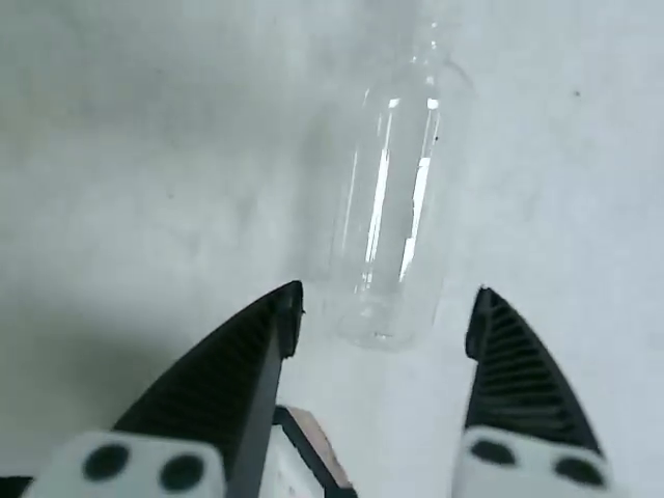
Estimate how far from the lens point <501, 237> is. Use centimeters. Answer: Approx. 19.5 centimeters.
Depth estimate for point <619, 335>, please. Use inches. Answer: Approx. 8.3 inches.
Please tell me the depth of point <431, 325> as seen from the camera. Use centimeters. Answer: Approx. 20.7 centimeters.
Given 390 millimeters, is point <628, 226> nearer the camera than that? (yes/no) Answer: Yes.
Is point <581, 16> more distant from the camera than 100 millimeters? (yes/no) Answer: Yes.
